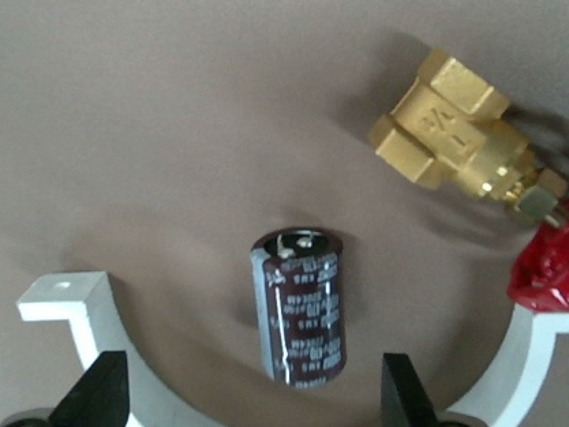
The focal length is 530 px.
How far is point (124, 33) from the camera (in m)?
0.171
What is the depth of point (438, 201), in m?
0.177
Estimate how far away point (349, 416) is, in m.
0.212
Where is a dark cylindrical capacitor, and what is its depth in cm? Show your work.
Position in the image: (296, 259)
Endpoints: (296, 228), (300, 387)
Size in pixels = sqrt((300 - 296)^2 + (387 - 228)^2) = 159 px
True size: about 5.3 cm
Depth = focal length * true size / size in pixels = 530 * 5.3 / 159 = 17.7 cm
